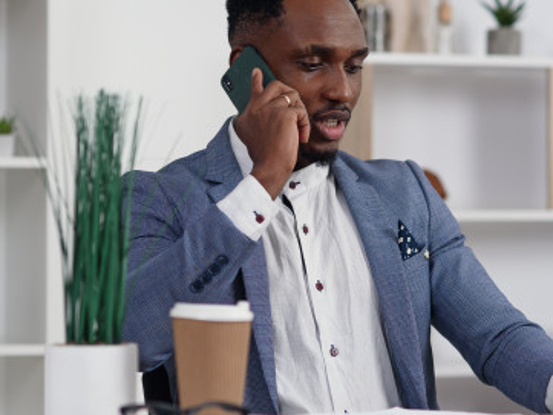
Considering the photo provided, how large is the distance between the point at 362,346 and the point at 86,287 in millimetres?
838

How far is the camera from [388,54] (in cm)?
384

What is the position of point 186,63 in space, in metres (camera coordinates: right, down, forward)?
(-0.26, -0.42, 3.96)

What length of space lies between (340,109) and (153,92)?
177 cm

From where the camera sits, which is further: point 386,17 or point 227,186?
point 386,17

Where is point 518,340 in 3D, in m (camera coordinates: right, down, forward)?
(0.37, 0.21, 2.11)

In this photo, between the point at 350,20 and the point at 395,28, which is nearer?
the point at 350,20

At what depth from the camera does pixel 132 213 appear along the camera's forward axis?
2164 millimetres

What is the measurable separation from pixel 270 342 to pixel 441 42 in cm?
210

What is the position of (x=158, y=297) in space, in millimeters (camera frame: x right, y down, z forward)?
(-158, 121, 1844)

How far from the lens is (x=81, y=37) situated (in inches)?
153

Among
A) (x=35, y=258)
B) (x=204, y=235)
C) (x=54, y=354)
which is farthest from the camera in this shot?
(x=35, y=258)

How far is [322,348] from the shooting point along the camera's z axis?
84.4 inches

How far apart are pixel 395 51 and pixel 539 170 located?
0.64 metres

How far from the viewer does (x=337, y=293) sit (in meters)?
2.21

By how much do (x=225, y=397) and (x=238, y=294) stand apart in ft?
2.31

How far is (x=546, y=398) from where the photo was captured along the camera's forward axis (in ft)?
6.48

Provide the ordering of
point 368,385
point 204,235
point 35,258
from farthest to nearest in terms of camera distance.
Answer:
point 35,258 > point 368,385 > point 204,235

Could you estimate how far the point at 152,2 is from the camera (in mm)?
3955

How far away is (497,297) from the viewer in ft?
7.43

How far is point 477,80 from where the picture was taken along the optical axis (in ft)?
13.8

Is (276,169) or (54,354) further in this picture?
(276,169)

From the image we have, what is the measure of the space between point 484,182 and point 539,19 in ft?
1.81
